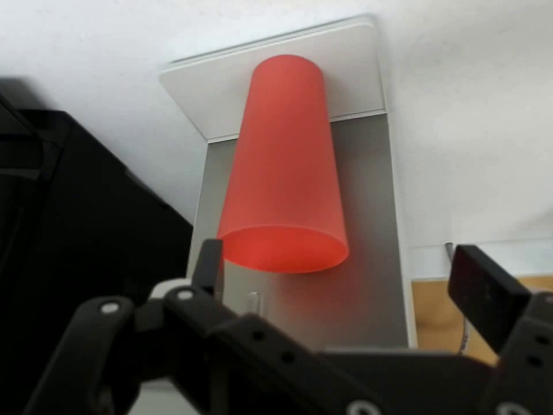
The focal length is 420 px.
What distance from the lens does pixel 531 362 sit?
3.42 inches

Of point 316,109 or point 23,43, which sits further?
point 23,43

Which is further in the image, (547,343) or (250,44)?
(250,44)

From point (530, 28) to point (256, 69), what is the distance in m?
0.21

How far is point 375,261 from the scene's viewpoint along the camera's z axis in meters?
0.32

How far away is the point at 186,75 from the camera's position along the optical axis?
36.0cm

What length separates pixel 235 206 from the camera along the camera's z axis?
268 mm

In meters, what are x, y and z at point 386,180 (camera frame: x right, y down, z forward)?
(0.090, -0.022, 0.349)

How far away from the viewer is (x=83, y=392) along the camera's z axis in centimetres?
8.0

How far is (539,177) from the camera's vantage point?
0.51 metres

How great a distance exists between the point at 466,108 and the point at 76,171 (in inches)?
15.83

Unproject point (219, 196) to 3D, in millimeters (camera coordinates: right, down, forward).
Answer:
(-55, -10, 399)

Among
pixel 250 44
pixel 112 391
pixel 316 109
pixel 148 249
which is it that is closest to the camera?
pixel 112 391

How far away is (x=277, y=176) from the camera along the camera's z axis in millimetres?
269

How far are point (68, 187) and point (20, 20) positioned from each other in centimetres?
16.4

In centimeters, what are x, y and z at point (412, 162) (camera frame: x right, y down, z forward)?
(15.5, -5.2, 49.1)

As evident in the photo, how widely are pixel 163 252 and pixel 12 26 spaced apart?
34.5cm

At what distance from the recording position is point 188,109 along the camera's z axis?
0.40m

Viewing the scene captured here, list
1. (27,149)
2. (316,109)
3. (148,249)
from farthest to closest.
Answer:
(148,249)
(27,149)
(316,109)

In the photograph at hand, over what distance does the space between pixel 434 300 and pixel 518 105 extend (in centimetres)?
35.1

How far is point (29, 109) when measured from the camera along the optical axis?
44.9 cm

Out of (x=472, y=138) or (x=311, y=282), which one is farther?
(x=472, y=138)

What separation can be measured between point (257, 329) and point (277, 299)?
0.781 ft
